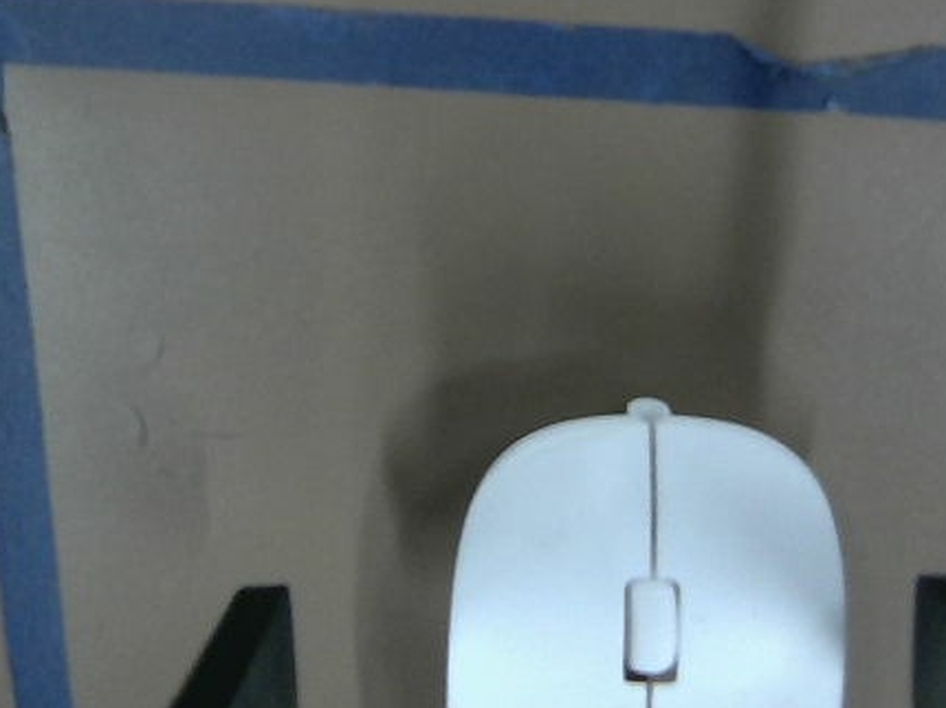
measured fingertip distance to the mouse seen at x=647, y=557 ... 2.7 cm
